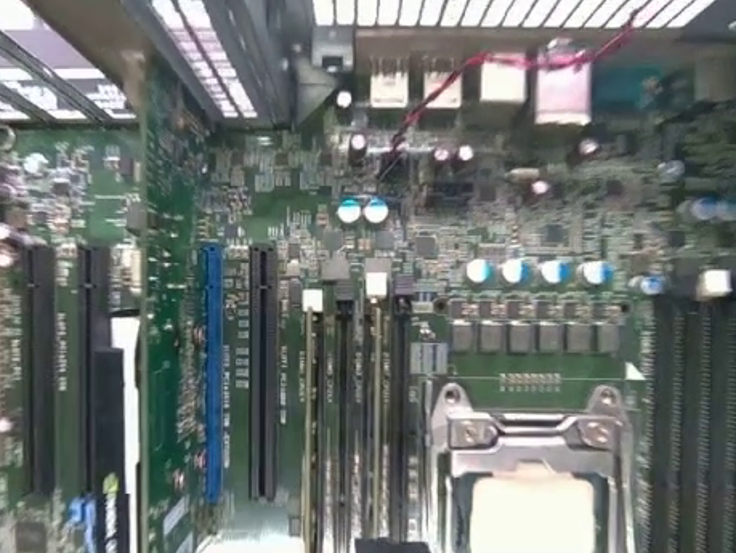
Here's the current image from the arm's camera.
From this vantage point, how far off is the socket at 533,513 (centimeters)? 22.0 cm, roughly.
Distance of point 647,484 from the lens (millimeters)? Looks like 227 mm.
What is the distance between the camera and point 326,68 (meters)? The camera is 0.213 m from point 326,68.
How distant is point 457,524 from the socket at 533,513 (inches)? ~1.1 in
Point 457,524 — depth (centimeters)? 22.2 cm.
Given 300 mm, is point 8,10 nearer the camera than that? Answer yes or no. Yes.
